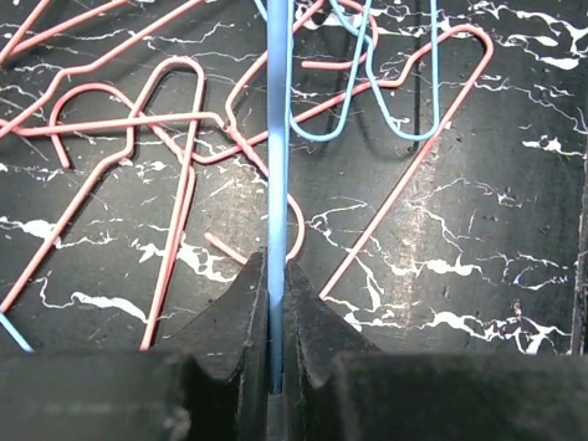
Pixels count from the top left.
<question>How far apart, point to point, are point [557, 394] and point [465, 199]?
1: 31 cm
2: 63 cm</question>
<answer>1: 31 cm</answer>
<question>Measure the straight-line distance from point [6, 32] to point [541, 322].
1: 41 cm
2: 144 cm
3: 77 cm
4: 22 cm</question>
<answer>1: 41 cm</answer>
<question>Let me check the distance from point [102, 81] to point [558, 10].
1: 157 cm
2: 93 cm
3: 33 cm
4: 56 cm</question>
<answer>3: 33 cm</answer>
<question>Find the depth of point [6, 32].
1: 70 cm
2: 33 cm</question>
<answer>2: 33 cm</answer>
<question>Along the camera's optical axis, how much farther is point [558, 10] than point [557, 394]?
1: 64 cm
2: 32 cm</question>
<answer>2: 32 cm</answer>
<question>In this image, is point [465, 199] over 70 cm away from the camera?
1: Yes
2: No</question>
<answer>2: No</answer>
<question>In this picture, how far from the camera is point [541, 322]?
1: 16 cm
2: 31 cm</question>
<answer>2: 31 cm</answer>
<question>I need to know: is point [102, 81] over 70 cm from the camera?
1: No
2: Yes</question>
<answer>1: No</answer>
